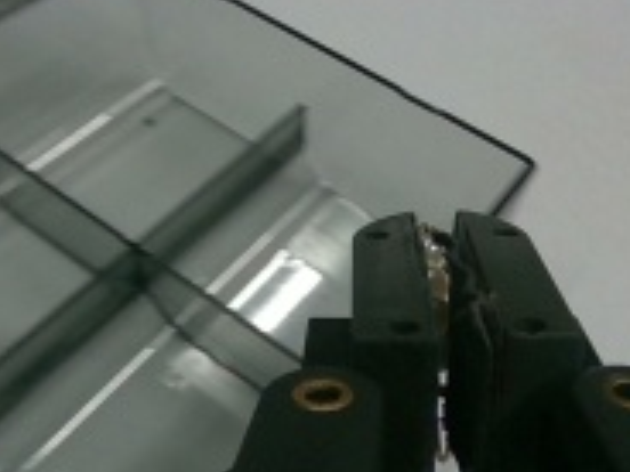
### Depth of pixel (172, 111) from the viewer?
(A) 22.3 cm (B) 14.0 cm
A

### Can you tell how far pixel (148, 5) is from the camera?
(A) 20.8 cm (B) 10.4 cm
A

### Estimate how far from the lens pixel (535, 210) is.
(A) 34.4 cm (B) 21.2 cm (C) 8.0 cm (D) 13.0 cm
B

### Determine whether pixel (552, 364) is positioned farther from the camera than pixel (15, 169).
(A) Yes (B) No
B

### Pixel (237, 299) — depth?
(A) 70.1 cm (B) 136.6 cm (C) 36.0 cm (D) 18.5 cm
D

